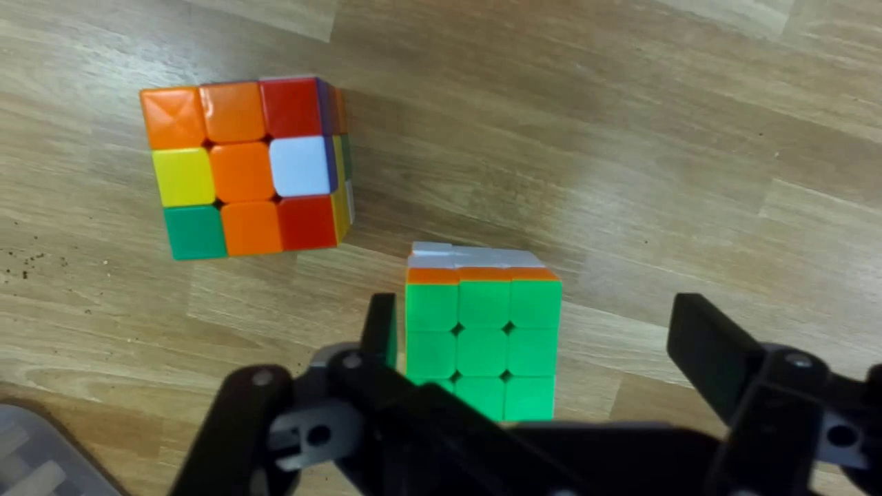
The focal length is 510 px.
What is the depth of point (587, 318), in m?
0.248
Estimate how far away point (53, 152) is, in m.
0.218
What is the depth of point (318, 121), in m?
0.161
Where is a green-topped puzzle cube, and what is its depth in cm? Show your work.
Pixel: (482, 337)
Edges: (405, 327), (558, 338)
Apparent size = √((558 − 405)² + (338 − 327)²) = 153 px
True size ≈ 5.5 cm
Distance from the camera = focal length × true size / apparent size = 510 × 5.5 / 153 = 18.3 cm
